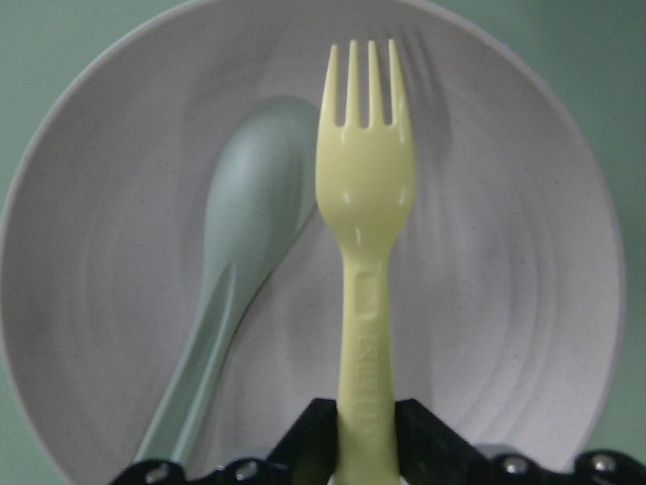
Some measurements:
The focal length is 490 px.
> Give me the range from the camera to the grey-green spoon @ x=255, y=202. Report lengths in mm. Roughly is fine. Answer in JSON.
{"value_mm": 160}
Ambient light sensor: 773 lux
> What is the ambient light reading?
The ambient light reading is 773 lux.
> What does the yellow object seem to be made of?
It seems to be made of plastic.
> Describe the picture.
A dark gripper holds a pale yellow fork above a whitish bowl with a grey-green spoon in it, on a green surface.
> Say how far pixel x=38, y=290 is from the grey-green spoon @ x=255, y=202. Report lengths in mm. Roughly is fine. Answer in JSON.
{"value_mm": 77}
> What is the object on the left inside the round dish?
It is a grey-green spoon.
